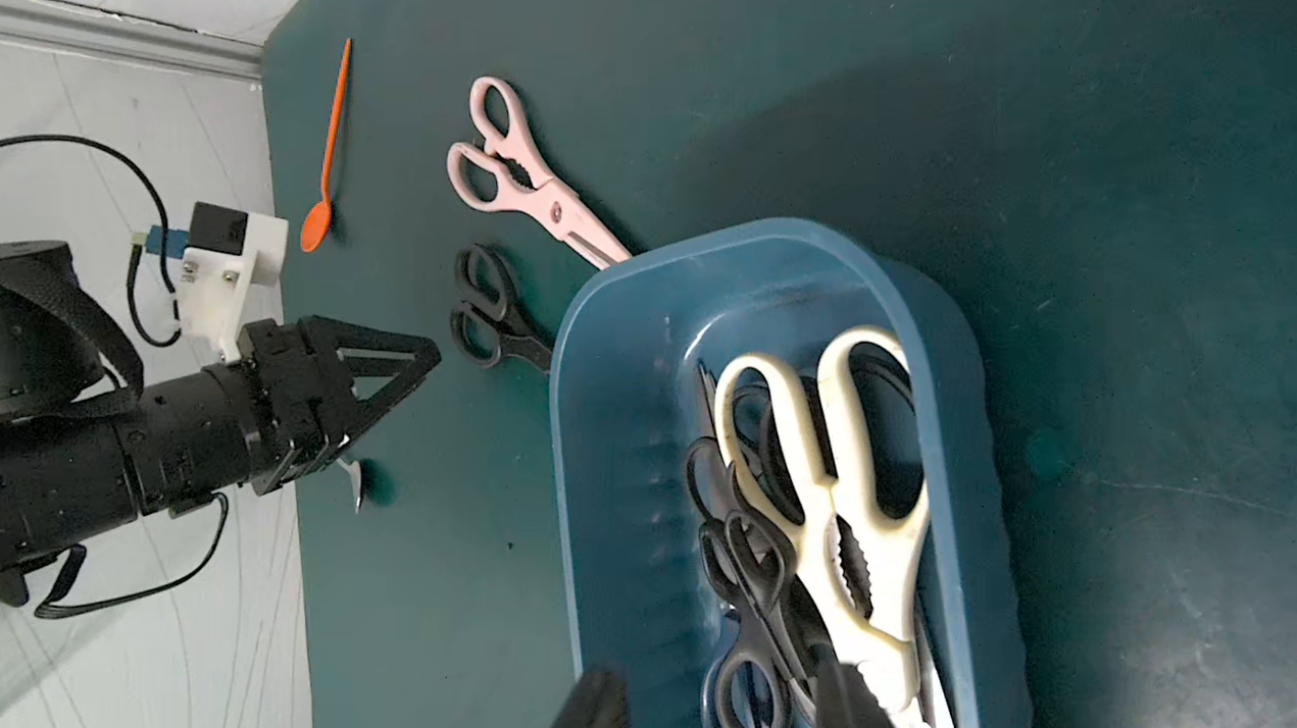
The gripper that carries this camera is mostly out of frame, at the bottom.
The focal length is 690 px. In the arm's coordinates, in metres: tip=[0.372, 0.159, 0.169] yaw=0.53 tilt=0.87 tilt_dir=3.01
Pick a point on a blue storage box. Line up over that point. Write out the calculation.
Blue storage box: pixel (565, 467)
Spot straight below the gripper: (979, 556)
Gap right in the picture ≈ -0.163 m
Gap up in the picture ≈ 0.001 m
Picture right, in the arm's axes = (cos(yaw), sin(yaw)) = (cos(0.53), sin(0.53)) = (0.863, 0.506)
Picture up, in the arm's axes = (-sin(yaw), cos(yaw)) = (-0.506, 0.863)
Move = gap right · picture right + gap up · picture up = -0.163 · (0.863, 0.506) + 0.001 · (-0.506, 0.863) = (-0.141, -0.082) m
Target = tip + move = (0.372, 0.159) + (-0.141, -0.082) = (0.231, 0.077) m
Distance to move = √((-0.141)² + (-0.082)²) = 0.163 m
Lined up before moving (within 0.02 m)? 0.163 ≥ 0.02, so no
